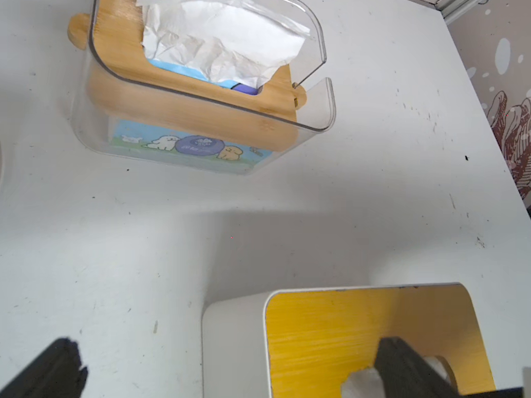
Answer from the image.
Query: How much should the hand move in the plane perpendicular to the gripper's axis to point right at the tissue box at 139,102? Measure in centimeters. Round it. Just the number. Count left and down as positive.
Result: +6, -2
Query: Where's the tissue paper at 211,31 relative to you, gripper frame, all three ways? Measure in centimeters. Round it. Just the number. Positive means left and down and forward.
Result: +1, -5, +19
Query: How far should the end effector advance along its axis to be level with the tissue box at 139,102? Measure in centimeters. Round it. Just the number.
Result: 15
